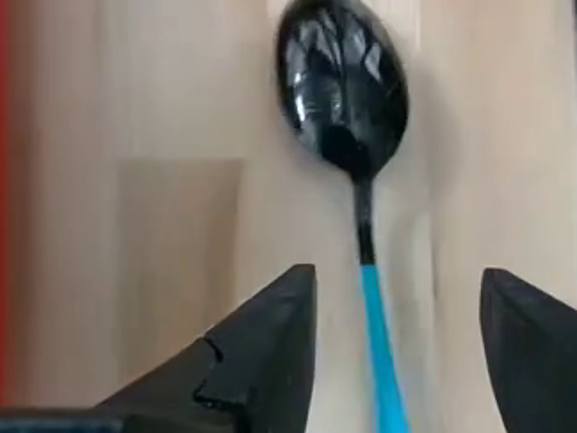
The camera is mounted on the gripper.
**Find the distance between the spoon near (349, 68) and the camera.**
About 0.167 metres

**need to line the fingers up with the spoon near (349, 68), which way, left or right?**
Left

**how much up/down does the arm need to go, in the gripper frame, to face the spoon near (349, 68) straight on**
0.033 metres up

